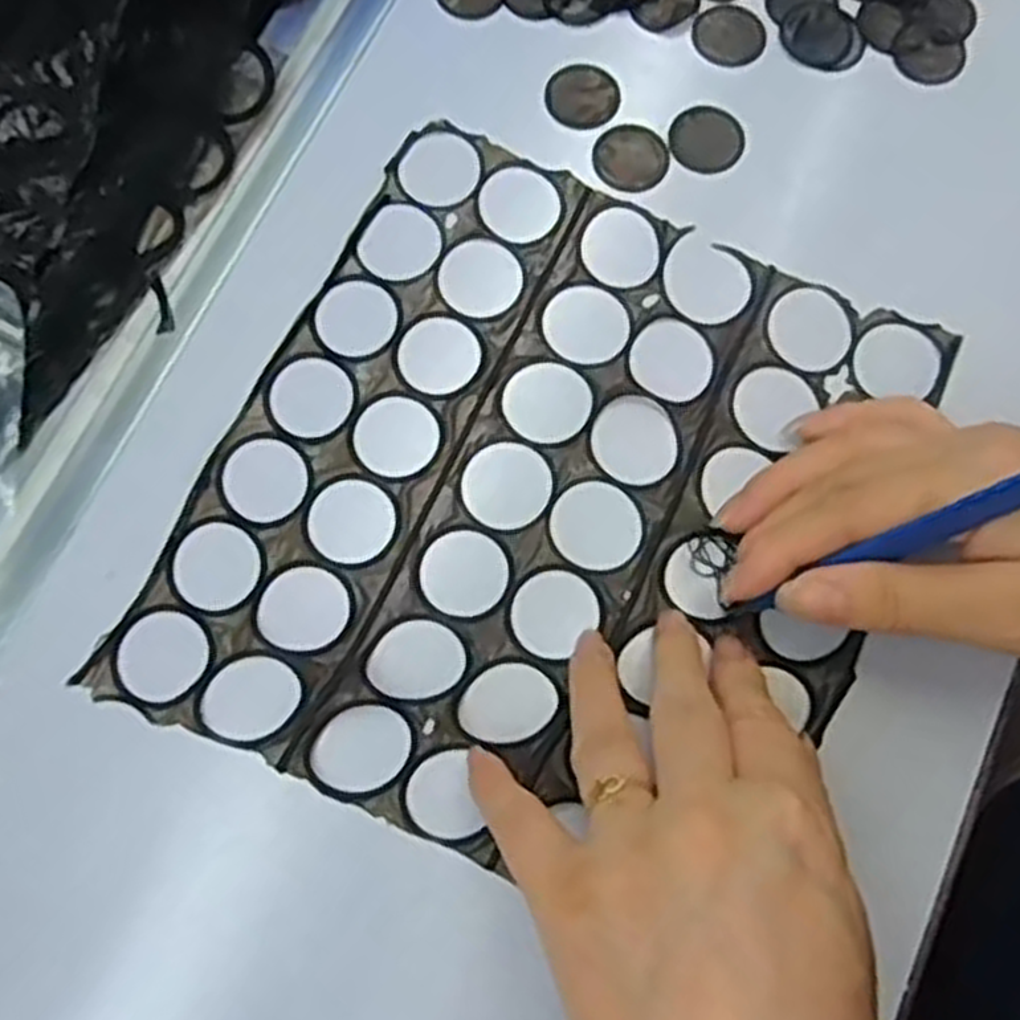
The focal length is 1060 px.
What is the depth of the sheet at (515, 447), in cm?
35.5
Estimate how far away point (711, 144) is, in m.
0.392
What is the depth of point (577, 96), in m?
0.396
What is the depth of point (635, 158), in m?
0.389
